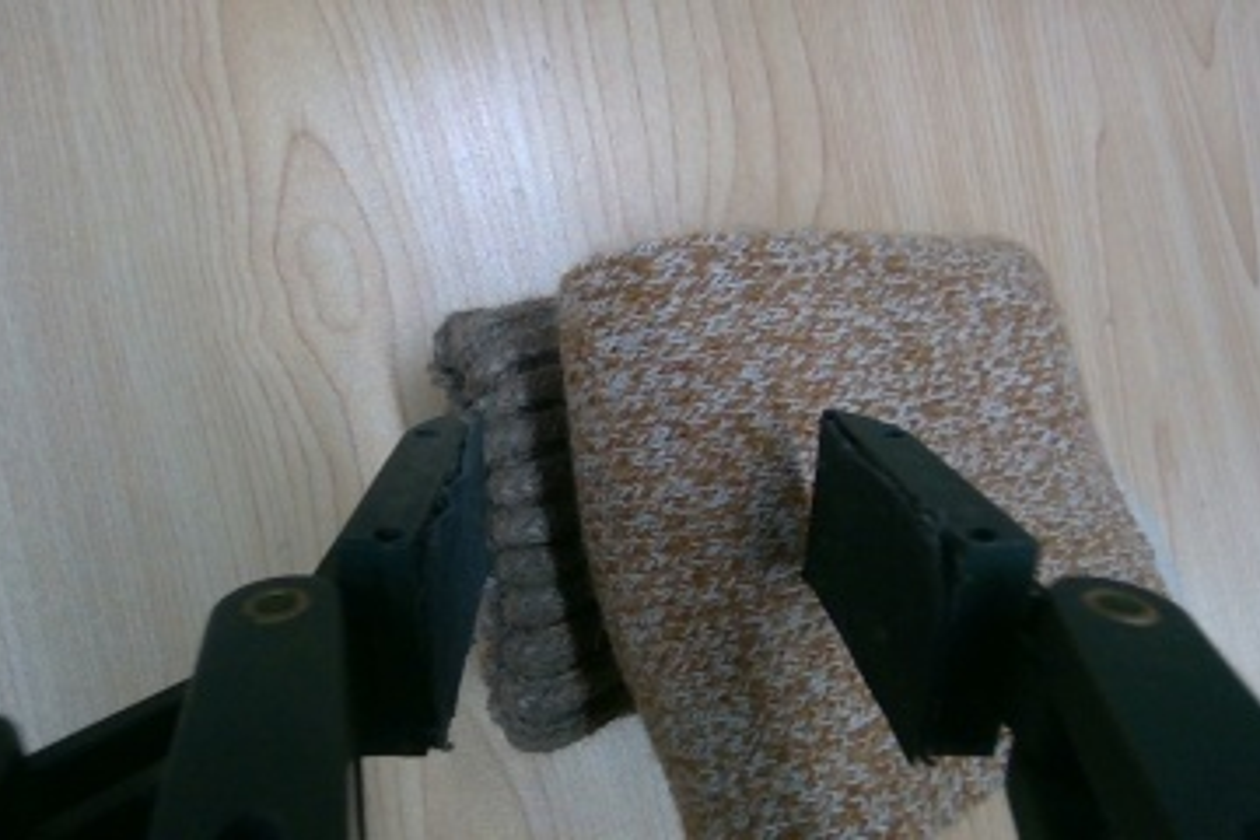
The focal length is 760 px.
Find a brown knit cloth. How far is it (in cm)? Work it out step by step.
Position in the image: (554, 680)
Edges: (486, 311), (567, 745)
Span in pixels = sqrt((567 - 486)^2 + (745 - 311)^2) = 441 px
True span: about 7.9 cm
Distance = focal length * true span / span in pixels = 760 * 7.9 / 441 = 13.6 cm
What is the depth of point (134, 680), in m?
0.151
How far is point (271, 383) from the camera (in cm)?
16.1
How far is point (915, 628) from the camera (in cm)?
7.3
